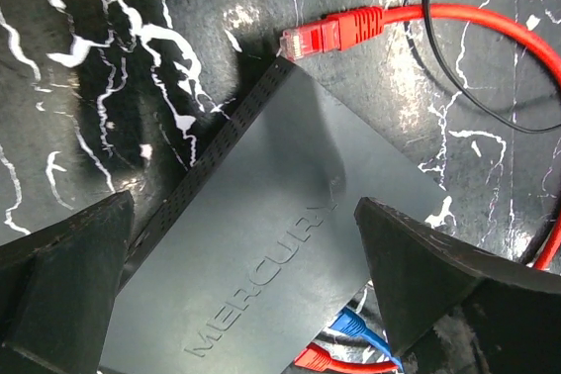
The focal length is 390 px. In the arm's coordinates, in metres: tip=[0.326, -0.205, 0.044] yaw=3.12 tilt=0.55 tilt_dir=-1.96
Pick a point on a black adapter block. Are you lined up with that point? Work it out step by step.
Black adapter block: at (254, 262)
Spot straight below the gripper: (244, 197)
Error right in the image: about 0.006 m
Error up in the image: about -0.033 m
Image right, in the arm's axes = (cos(yaw), sin(yaw)) = (cos(3.12), sin(3.12)) = (-1.000, 0.022)
Image up, in the arm's axes = (-sin(yaw), cos(yaw)) = (-0.022, -1.000)
Move = error right * image right + error up * image up = 0.006 * (-1.000, 0.022) + (-0.033) * (-0.022, -1.000) = (-0.005, 0.033) m
Target = tip + move = (0.326, -0.205) + (-0.005, 0.033) = (0.321, -0.172) m
Length of the move = sqrt((-0.005)^2 + 0.033^2) = 0.033 m
Lined up (within 0.02 m)? 0.033 >= 0.02, so no
